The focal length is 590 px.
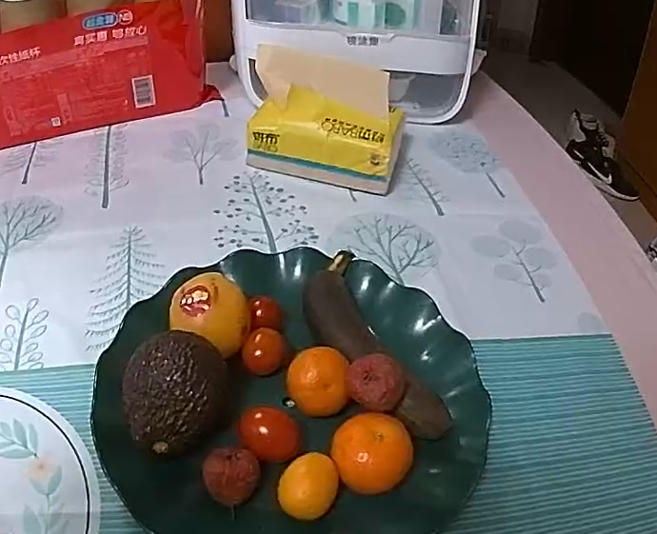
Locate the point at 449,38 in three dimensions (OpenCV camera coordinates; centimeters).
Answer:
(13.9, -24.3, 57.9)

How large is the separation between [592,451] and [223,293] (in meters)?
0.271

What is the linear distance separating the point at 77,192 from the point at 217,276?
240 mm

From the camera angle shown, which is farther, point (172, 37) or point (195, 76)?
point (195, 76)

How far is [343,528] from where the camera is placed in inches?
11.30

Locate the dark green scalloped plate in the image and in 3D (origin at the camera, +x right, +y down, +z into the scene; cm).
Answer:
(457,444), at (8.0, 10.0, 33.0)

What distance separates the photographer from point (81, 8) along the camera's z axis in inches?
19.96

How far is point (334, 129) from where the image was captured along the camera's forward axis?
516 millimetres

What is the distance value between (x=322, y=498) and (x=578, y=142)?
2339mm

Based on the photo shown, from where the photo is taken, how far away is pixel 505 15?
311.2 centimetres

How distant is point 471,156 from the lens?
2.027 feet

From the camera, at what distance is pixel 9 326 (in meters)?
0.384

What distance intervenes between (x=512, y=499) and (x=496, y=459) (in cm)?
2.8

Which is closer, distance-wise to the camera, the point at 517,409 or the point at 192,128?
the point at 517,409

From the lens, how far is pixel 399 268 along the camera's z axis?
467 millimetres

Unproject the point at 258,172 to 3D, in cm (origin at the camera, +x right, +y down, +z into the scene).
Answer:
(-6.4, -9.0, 55.1)

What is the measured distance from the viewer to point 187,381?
29.6 centimetres

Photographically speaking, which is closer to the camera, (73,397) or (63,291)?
(73,397)
